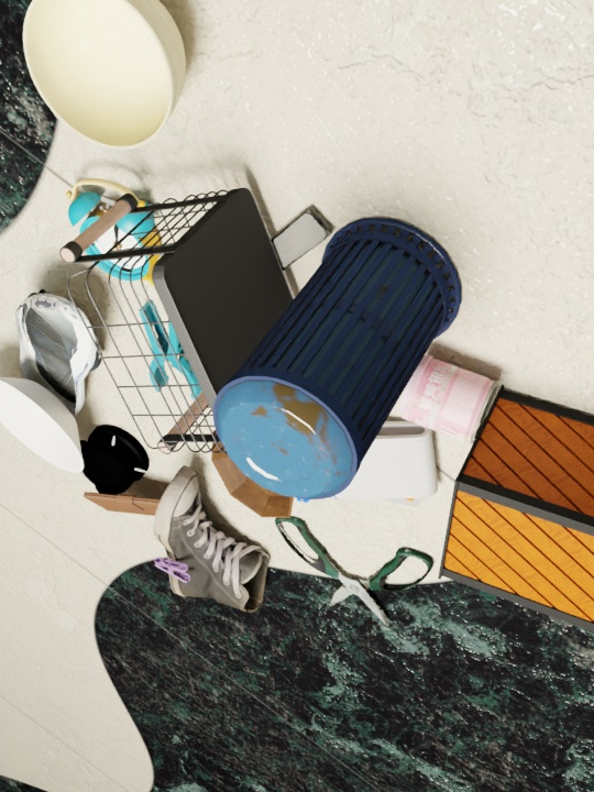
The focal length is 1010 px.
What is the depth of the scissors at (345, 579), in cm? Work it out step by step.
Opposite edges: (274, 523), (433, 565)
Real span across the line of sight ≈ 20.2 cm
Span in pixels = √((433 - 274)² + (565 - 523)²) = 164 px
Distance from the camera = focal length · real span / span in pixels = 1010 · 20.2 / 164 = 124.4 cm
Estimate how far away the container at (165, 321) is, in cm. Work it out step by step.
Opposite edges: (192, 196), (192, 452)
Real span across the line of sight ≈ 24.7 cm
Span in pixels = 452 - 196 = 256 px
Distance from the camera = focal length · real span / span in pixels = 1010 · 24.7 / 256 = 97.4 cm
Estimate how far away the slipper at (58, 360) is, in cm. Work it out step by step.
Opposite edges: (71, 299), (71, 410)
Real span across the line of sight ≈ 13.1 cm
Span in pixels = 410 - 299 = 111 px
Distance from the camera = focal length · real span / span in pixels = 1010 · 13.1 / 111 = 119.2 cm
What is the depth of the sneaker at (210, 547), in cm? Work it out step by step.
Opposite edges: (160, 499), (257, 608)
Real span across the line of sight ≈ 18.7 cm
Span in pixels = √((257 - 160)² + (608 - 499)²) = 146 px
Distance from the camera = focal length · real span / span in pixels = 1010 · 18.7 / 146 = 129.4 cm
